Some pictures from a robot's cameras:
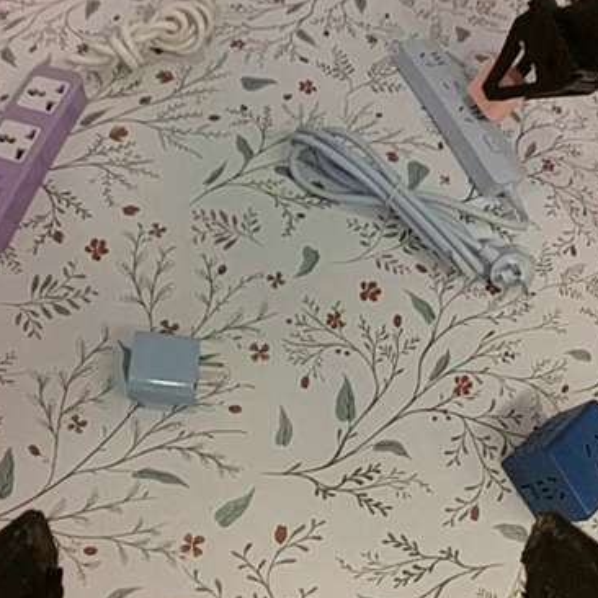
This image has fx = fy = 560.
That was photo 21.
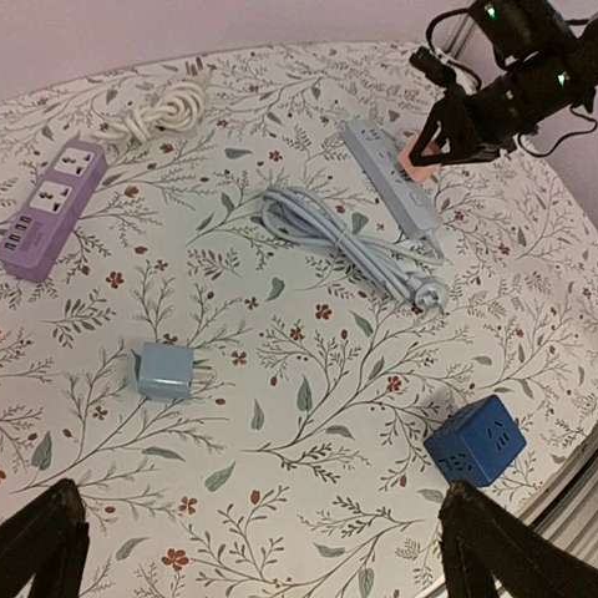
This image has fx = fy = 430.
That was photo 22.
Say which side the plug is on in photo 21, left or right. right
